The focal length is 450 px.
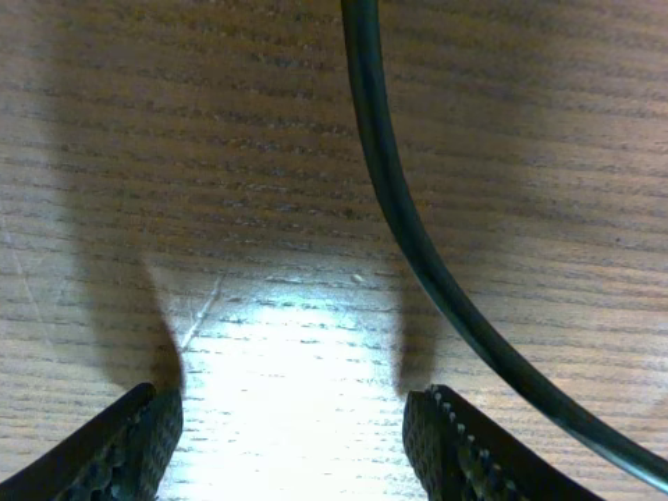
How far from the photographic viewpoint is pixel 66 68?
0.067 m

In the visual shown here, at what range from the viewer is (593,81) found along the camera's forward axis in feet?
0.264

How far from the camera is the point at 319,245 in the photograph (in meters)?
0.086

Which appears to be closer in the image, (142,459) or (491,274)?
(142,459)

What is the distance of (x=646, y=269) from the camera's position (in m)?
0.099

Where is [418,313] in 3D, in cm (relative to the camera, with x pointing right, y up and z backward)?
(1.7, -1.3, -9.5)

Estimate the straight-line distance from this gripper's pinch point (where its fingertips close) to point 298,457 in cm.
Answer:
2.1

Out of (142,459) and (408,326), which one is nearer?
(142,459)

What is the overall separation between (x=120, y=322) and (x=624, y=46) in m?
0.103

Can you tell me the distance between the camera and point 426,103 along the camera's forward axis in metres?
0.078

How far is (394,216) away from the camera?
0.275 ft

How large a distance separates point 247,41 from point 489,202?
52 millimetres

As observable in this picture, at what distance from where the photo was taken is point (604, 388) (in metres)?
0.112

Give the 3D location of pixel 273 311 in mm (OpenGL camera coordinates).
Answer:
(-12, -12, -90)

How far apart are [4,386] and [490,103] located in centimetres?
11.0

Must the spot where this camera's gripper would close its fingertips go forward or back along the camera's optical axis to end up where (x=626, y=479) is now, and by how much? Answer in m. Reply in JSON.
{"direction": "forward", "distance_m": 0.033}

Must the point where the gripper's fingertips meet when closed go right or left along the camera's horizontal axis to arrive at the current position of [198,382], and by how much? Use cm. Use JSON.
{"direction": "left", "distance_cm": 2.0}

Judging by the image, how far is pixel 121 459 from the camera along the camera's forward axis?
0.061 meters

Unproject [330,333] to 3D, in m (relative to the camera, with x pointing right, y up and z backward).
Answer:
(-0.001, -0.017, -0.094)

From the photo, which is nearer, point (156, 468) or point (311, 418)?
point (156, 468)

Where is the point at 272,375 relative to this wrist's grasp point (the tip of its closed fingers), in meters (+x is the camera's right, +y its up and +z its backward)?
(-0.004, 0.007, -0.002)

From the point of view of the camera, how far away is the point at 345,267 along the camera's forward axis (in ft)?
0.290

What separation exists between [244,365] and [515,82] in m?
0.074

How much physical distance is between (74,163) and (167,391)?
4.6cm
